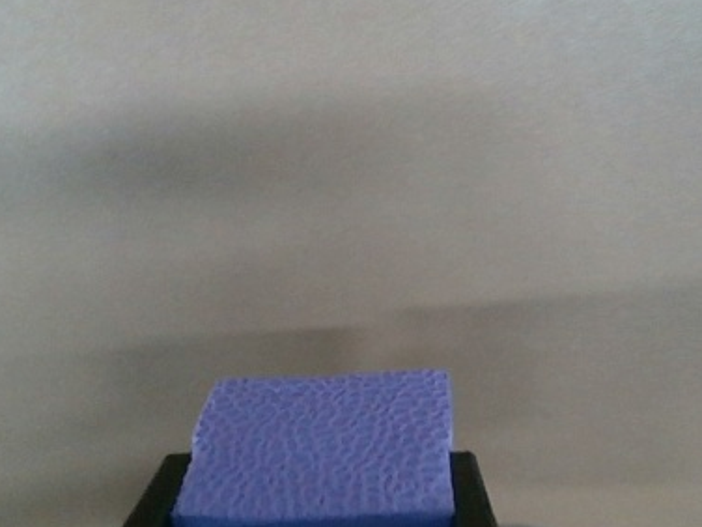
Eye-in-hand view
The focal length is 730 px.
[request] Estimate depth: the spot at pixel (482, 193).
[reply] The camera depth at the spot at pixel (482, 193) is 23.0 cm.
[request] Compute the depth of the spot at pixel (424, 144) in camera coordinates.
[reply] From where the picture was taken, the spot at pixel (424, 144) is about 22.8 cm away.
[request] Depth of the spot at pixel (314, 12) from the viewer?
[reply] The spot at pixel (314, 12) has a depth from the camera of 22.0 cm.
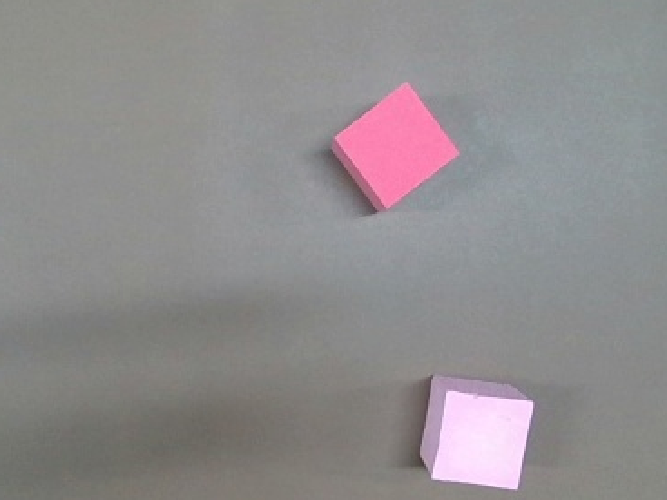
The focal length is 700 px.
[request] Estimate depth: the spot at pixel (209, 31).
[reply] The camera depth at the spot at pixel (209, 31) is 52.5 cm.
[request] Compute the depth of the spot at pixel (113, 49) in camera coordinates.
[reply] From where the picture was taken, the spot at pixel (113, 49) is about 52.4 cm away.
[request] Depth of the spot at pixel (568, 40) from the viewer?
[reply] The spot at pixel (568, 40) has a depth from the camera of 53.0 cm.
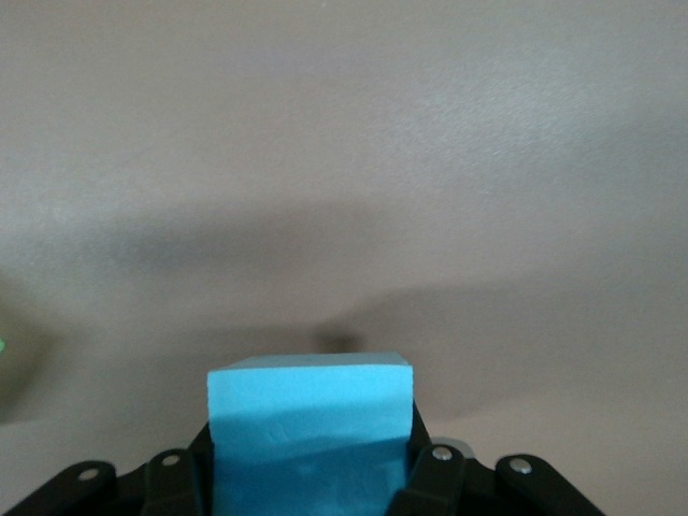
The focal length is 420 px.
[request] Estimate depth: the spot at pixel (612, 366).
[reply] The camera depth at the spot at pixel (612, 366) is 21.9 cm.
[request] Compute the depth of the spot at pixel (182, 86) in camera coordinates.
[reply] From where the picture was taken, the spot at pixel (182, 86) is about 19.8 cm away.
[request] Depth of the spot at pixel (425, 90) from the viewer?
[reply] The spot at pixel (425, 90) has a depth from the camera of 19.7 cm.
